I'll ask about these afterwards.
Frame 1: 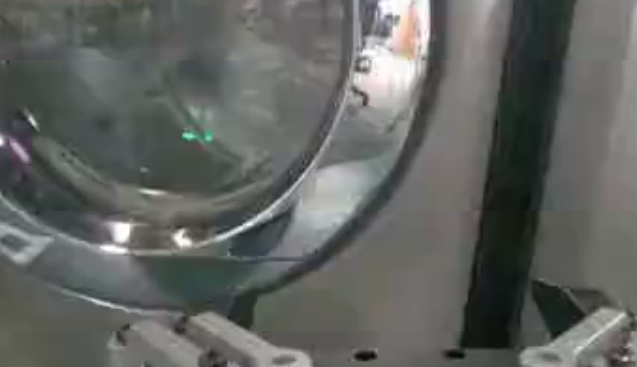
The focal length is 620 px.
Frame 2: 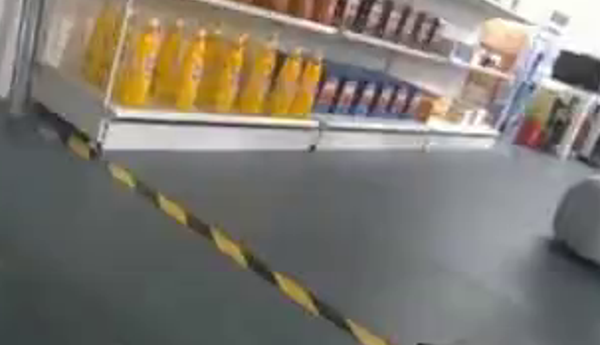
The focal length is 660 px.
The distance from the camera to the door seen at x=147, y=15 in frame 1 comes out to 0.64 m.
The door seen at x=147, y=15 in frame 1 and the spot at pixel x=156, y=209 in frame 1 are 0.20 m apart.
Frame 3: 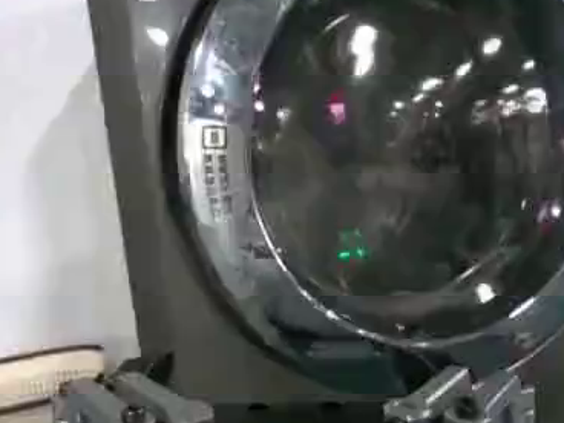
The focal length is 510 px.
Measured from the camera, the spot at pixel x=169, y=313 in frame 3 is 0.57 m away.
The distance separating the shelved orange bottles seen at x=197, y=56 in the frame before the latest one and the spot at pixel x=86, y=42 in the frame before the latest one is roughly 0.32 m.
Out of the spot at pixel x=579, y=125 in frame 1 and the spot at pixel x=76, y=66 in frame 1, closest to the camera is the spot at pixel x=579, y=125 in frame 1.
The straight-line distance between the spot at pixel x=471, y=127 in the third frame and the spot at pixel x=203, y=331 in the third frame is 0.40 m.
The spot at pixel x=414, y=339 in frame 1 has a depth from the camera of 0.63 m.
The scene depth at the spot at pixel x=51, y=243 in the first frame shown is 0.66 m.
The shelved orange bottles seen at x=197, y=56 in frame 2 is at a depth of 1.91 m.
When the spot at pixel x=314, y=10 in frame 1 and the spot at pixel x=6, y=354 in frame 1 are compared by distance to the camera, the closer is the spot at pixel x=314, y=10 in frame 1.
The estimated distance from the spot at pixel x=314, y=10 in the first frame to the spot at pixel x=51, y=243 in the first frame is 0.36 m.
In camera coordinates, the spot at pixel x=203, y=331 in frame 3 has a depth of 0.57 m.
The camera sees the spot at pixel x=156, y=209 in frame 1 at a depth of 0.67 m.
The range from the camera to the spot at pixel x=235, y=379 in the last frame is 0.57 m.
